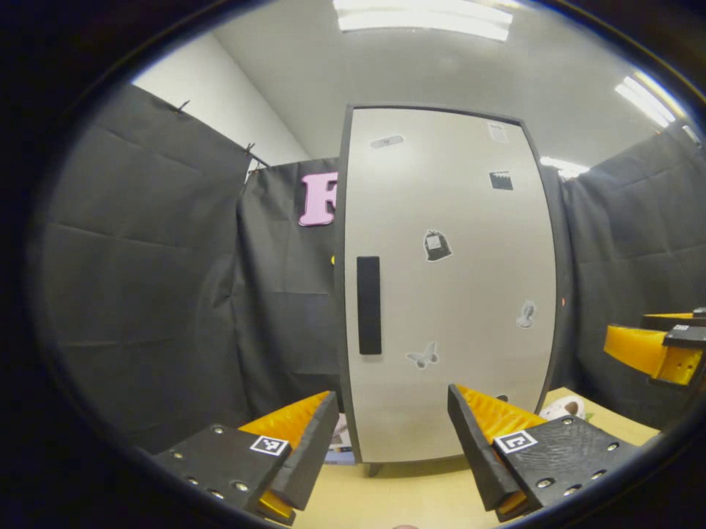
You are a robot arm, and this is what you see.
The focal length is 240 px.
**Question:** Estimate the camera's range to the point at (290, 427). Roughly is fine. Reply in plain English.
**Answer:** It's roughly 82 millimetres from the lens.

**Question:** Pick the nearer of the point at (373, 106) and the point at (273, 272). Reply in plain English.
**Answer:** That's the point at (373, 106).

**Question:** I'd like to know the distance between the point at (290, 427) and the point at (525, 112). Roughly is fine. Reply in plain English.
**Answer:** Estimated: 2772 millimetres.

